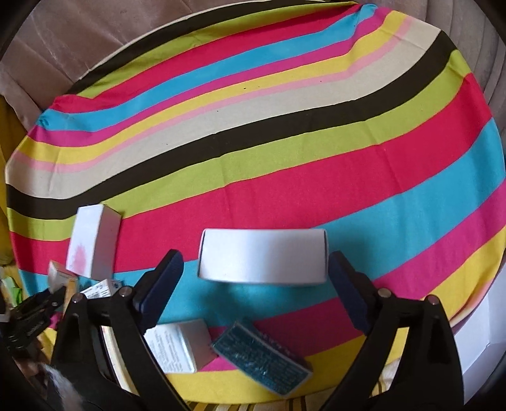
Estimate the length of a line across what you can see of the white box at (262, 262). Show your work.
Real size ≈ 3.4 cm
Opposite edges: (262, 229), (262, 283)
Size in the image = 283 - 229 = 54 px
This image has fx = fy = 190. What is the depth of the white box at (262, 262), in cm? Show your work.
Depth = focal length · real size / size in the image = 190 · 3.4 / 54 = 12.0 cm
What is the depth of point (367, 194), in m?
0.17
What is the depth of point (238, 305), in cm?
14.1
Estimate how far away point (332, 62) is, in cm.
27.7
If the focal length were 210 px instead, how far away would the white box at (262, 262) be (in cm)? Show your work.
Depth = focal length · real size / size in the image = 210 · 3.4 / 54 = 13.2 cm
